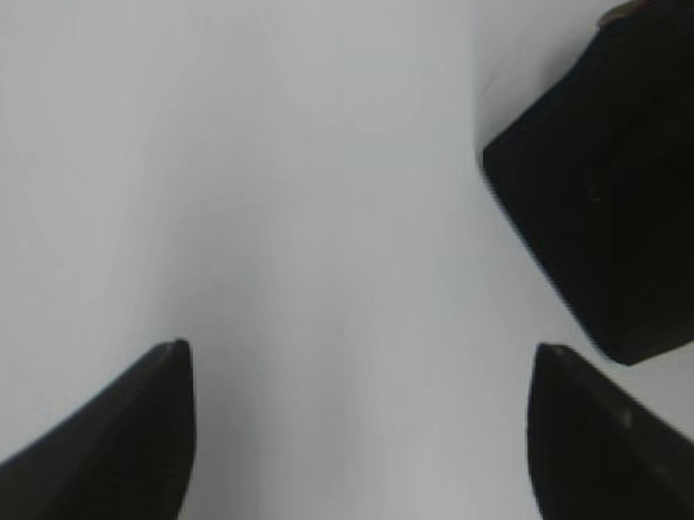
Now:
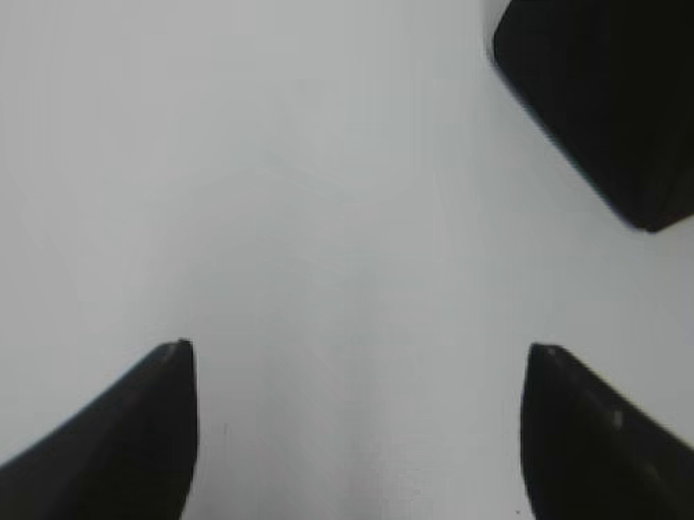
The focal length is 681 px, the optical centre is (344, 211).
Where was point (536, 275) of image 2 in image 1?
[515, 405]
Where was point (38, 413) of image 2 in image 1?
out of view
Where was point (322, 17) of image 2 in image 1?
[308, 103]
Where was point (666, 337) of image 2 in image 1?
hidden
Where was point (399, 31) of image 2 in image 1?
[386, 122]
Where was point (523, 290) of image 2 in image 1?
[502, 422]
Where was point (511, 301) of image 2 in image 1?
[490, 434]
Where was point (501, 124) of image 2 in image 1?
[487, 235]
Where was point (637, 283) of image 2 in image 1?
hidden
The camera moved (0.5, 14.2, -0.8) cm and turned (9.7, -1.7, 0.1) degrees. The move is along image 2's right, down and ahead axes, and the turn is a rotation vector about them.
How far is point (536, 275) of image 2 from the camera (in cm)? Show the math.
In image 1: (515, 405)
Lens distortion: small
With the camera's turn undone = (515, 405) rotated by (-9.7, 1.7, -0.1) degrees = (549, 539)
Parallax in y = 539 - 275 = 264 px
Pixels from centre = 539 - 211 = 328 px
Depth = (focal length * move down - pixels from centre * move ahead) / parallax = (681 * 14.2 - 328 * (-0.8)) / 264 = (9670.2 - (-262.4)) / 264 = 9932.6 / 264 = 37.6 cm
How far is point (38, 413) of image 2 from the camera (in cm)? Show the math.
In image 1: out of view, so can't triangulate
Depth: about 35.3 cm
